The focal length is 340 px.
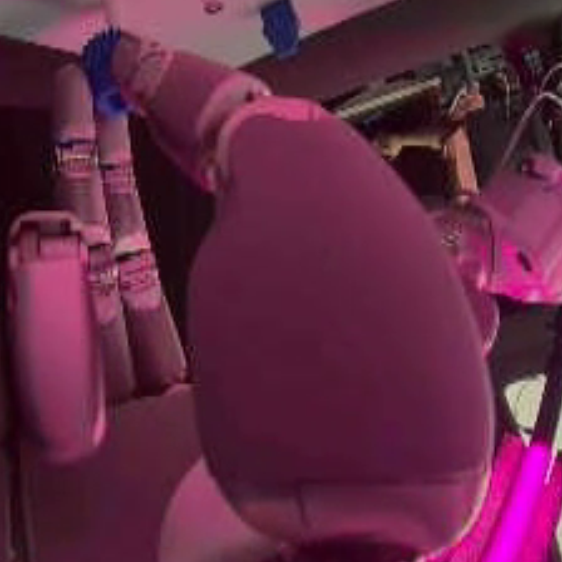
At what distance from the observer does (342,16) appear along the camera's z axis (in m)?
0.211

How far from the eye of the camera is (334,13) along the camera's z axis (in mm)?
203

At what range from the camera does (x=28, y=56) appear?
0.392 feet

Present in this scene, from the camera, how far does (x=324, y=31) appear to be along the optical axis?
23.5 cm

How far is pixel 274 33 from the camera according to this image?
0.528 feet

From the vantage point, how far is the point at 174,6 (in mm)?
127

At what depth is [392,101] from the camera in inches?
56.37

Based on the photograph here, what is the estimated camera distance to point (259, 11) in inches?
6.48

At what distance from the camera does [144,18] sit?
12.7 cm
